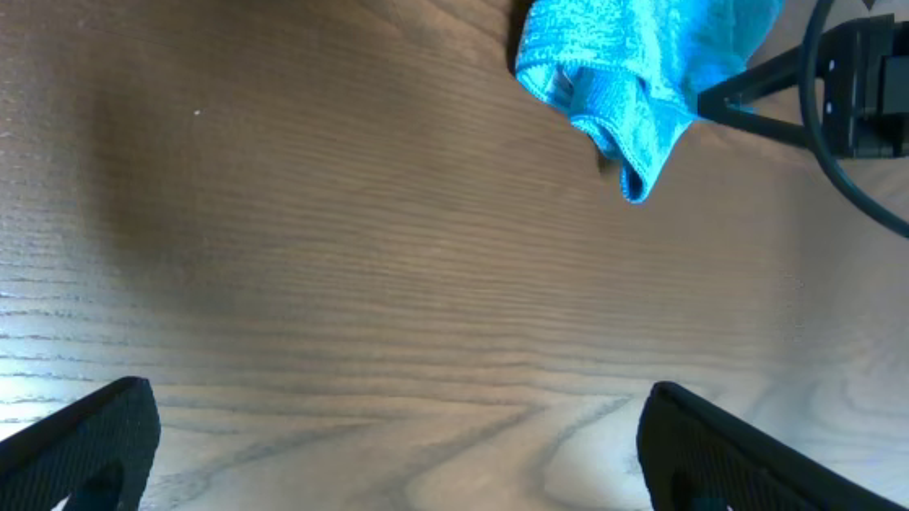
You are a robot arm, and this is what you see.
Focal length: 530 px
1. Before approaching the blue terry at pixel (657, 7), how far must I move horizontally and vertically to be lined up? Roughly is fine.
15 cm right; 5 cm up
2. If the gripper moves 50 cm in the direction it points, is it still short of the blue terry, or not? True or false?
false
